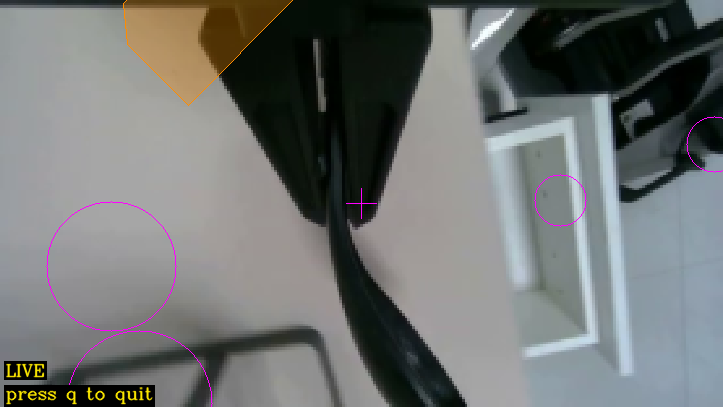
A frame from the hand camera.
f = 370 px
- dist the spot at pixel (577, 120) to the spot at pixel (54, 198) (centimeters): 49.0
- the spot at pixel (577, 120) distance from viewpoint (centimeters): 43.4
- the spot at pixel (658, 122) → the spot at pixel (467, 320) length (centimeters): 76.3
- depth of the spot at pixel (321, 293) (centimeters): 19.1
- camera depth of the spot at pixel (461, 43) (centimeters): 15.8
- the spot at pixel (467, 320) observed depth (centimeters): 19.3
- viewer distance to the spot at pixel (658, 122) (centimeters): 70.9
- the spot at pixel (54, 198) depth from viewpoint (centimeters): 17.8
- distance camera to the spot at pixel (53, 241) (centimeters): 18.4
